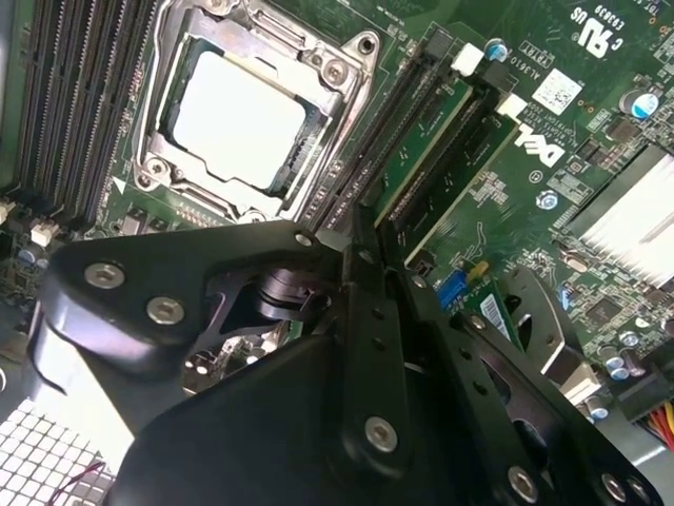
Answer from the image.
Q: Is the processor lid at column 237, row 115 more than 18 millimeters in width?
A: yes
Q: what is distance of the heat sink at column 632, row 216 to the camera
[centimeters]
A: roughly 15.4 centimeters
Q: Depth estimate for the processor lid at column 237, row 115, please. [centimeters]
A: roughly 15.6 centimeters
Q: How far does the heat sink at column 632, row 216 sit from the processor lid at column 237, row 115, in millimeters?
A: roughly 152 millimeters
